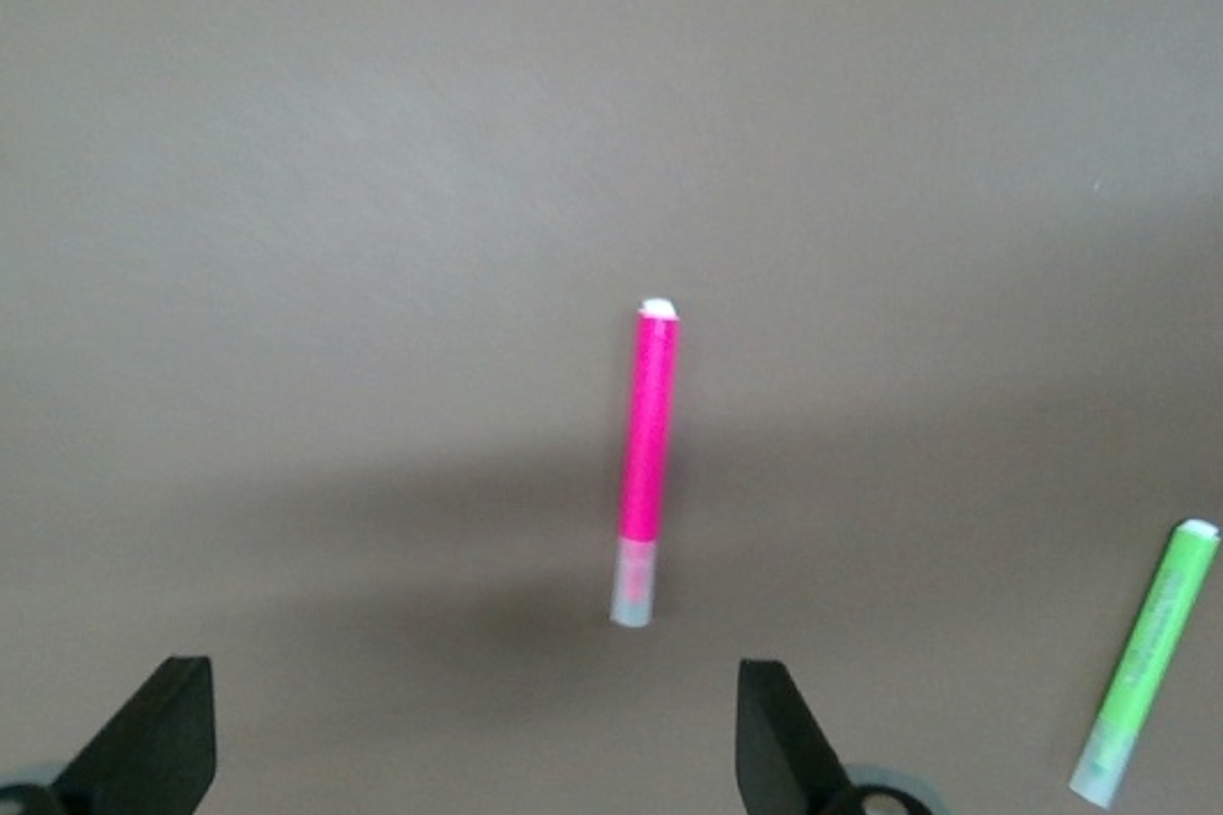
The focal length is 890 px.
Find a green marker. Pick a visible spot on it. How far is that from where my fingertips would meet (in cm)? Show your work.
Where the fingertips would meet: pixel (478, 679), depth ≈ 16.4 cm
Green marker: pixel (1148, 662), depth ≈ 37.8 cm
Forward = object depth − fingertip depth = 37.8 − 16.4 = 21.4 cm
Right of the fingertips ≈ 27.5 cm
Down from the fingertips ≈ 7.5 cm
Distance = √(forward² + right² + down²) = √(21.4² + 27.5² + 7.5²) = 35.6 cm
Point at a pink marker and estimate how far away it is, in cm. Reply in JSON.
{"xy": [646, 463], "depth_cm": 35.5}
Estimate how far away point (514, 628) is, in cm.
36.4
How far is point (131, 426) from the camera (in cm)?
34.5
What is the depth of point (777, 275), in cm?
36.6
